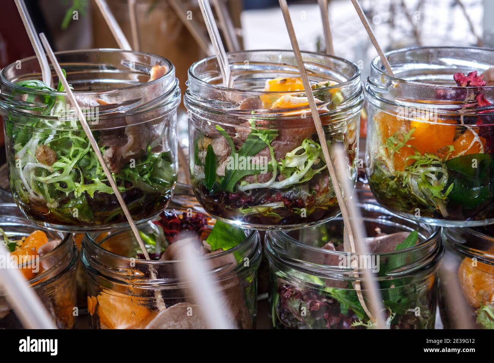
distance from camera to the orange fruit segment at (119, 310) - 44.7 cm.
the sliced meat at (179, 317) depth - 43.6 cm.
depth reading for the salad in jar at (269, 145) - 42.0 cm.
